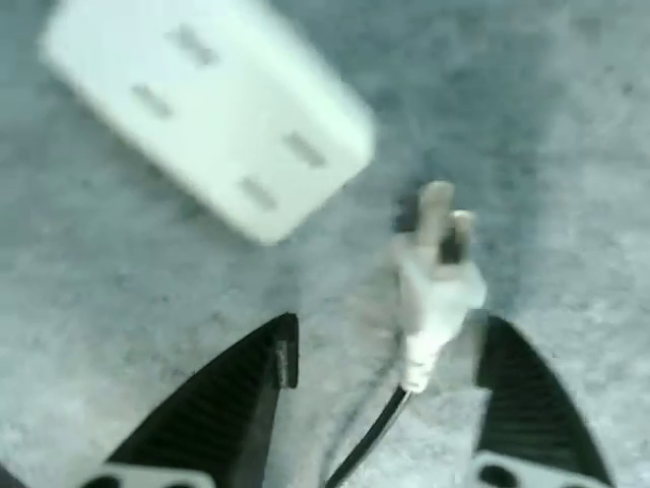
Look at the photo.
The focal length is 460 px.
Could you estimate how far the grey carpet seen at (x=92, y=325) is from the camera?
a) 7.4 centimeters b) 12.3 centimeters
b
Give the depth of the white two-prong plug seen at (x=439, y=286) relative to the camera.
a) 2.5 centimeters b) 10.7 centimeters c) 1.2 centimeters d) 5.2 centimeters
b
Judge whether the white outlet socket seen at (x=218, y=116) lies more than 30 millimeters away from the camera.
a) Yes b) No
a
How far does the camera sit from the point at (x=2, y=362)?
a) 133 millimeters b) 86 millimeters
a
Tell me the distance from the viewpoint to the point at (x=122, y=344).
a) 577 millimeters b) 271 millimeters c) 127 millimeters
c
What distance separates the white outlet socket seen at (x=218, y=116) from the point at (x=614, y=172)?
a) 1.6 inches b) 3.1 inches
b
